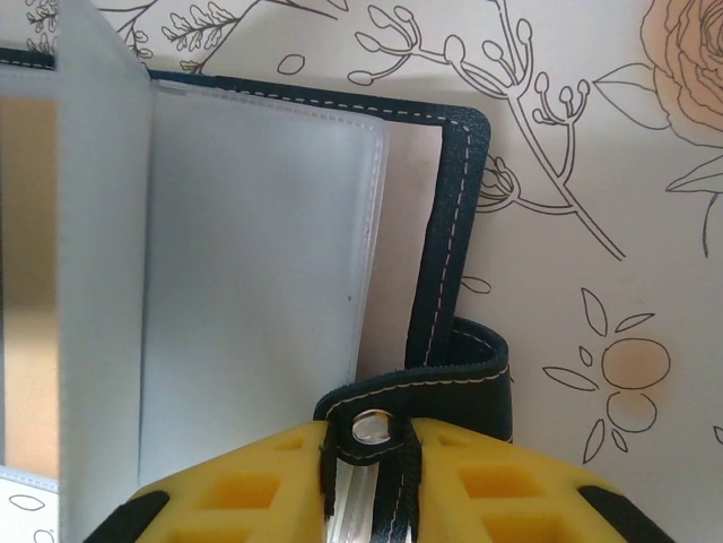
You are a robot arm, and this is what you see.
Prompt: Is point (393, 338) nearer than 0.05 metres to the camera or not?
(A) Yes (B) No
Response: B

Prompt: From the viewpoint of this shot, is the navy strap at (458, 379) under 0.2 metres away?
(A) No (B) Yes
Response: B

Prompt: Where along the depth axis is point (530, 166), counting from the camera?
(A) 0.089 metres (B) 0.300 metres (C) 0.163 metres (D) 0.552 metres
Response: A

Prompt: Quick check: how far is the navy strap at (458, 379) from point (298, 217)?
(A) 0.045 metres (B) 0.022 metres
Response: A

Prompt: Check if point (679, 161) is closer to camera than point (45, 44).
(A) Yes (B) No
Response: A

